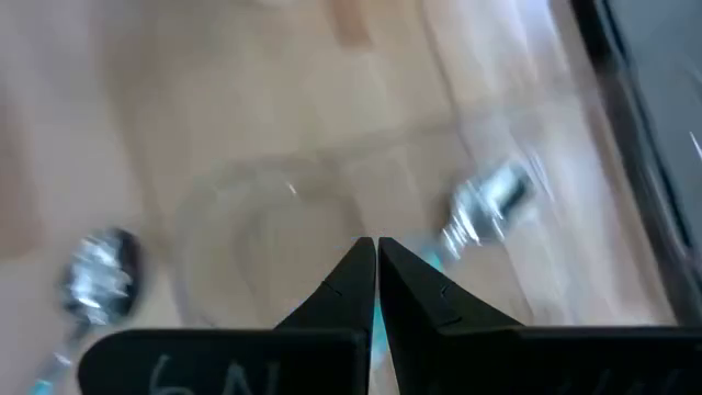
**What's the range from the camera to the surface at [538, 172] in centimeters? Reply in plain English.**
27.3 centimeters, roughly.

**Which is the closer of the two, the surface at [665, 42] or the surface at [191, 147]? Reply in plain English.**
The surface at [191, 147], by the look of it.

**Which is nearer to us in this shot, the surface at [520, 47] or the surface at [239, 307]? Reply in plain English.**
The surface at [239, 307] is closest.

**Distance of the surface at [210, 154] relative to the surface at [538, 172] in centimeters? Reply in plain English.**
Close to 23.7 centimeters.

